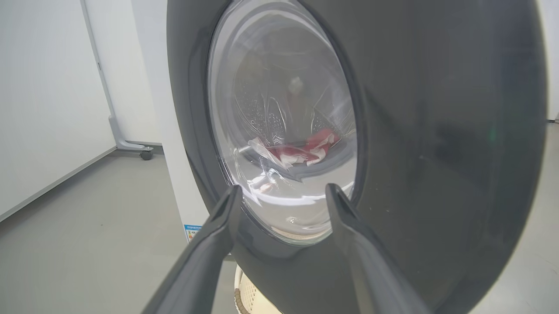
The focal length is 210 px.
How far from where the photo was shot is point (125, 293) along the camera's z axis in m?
0.420

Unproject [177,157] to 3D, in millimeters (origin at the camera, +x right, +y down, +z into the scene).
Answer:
(-219, -16, 435)

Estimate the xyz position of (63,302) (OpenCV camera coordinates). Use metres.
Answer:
(-0.427, 0.269, 0.374)

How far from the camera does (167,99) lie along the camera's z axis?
1.179 ft

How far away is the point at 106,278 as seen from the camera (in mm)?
432

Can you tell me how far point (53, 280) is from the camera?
40.1cm

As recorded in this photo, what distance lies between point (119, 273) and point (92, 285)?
0.170 feet

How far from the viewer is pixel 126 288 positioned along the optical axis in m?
0.427

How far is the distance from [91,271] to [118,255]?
0.057m

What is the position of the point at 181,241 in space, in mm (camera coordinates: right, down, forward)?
(-267, 203, 553)

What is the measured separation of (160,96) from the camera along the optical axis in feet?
1.185

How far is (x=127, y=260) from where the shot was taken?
0.477m

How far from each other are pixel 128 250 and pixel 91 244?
90 mm

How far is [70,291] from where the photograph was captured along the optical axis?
39.3 cm

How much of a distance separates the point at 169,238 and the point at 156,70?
419 millimetres

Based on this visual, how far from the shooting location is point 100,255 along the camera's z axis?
470mm
